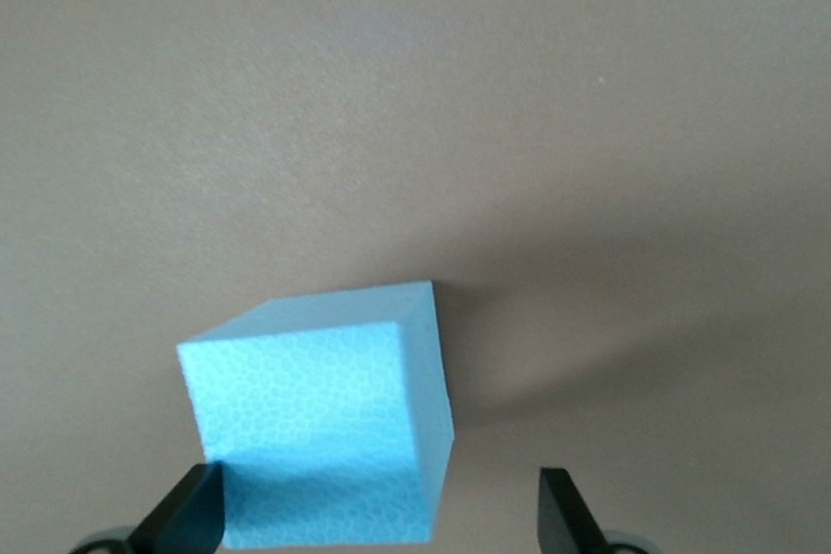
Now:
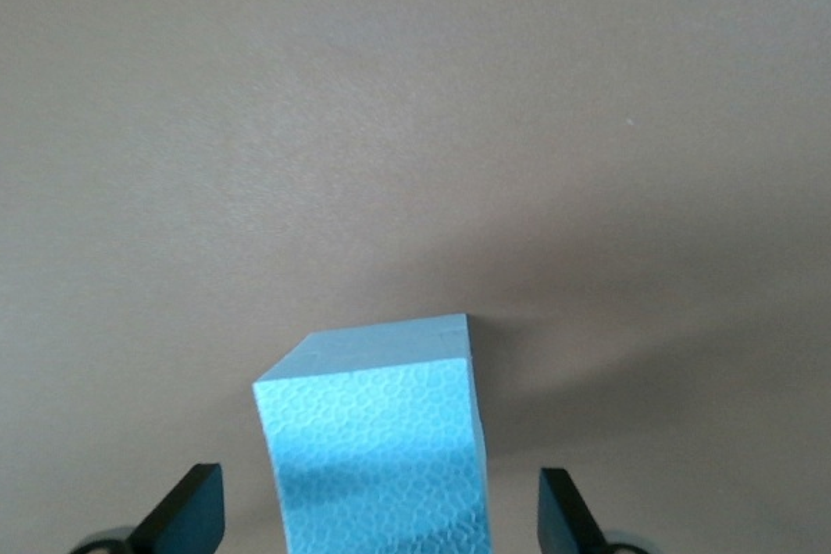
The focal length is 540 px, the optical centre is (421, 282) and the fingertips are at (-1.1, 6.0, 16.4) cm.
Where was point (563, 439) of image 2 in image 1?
[548, 434]
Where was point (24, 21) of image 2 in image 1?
out of view
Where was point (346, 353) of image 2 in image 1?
[288, 318]
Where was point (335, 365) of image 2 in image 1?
[265, 328]
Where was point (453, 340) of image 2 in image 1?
[401, 306]
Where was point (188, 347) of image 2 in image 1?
[141, 317]
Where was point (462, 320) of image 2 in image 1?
[425, 288]
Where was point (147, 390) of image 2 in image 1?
[98, 363]
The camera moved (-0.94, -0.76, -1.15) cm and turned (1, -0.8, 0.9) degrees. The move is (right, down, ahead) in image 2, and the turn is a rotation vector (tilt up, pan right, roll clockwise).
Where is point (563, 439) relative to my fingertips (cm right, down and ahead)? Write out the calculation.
Same point in image 1: (548, 434)
Lens distortion: small
Corrected for the turn = (548, 434) rotated by (-1, 0.8, -0.9) degrees = (559, 443)
Disparity in x = 559 − 563 = -4 px, too small to triangulate
Depth ≈ 20.6 cm
Right of the camera = (x − centre x) × depth / focal length = (563 − 421) × 20.6 / 540 = 5.4 cm
Down from the camera = (y − centre y) × depth / focal length = (439 − 282) × 20.6 / 540 = 6.0 cm
Offset = (right, down, depth) − fingertips = (5.4, 6.0, 20.6) − (-1.1, 6.0, 16.4) = (6.5, 0.0, 4.2) cm
If I closed now, would that point be between the fingertips? no
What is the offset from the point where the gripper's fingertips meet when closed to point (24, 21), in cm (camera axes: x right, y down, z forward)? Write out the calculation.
Same point in image 1: out of view, so can't triangulate
Depth ≈ 19.8 cm
Right of the camera ≈ -14.8 cm
Down from the camera ≈ -9.7 cm
Offset = (right, down, depth) − fingertips = (-14.8, -9.7, 19.8) − (-1.1, 6.0, 16.4) = (-13.7, -15.7, 3.4) cm
If I closed now, would that point be between the fingertips? no
